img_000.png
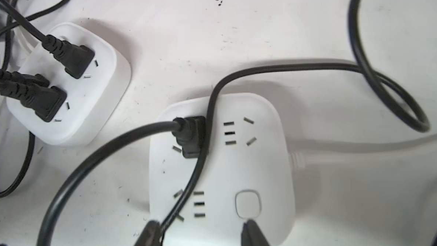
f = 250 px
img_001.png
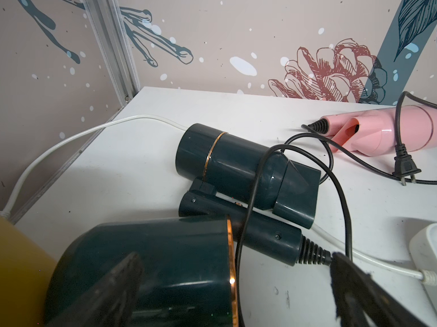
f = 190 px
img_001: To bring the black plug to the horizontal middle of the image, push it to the left.
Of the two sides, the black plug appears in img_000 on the left.
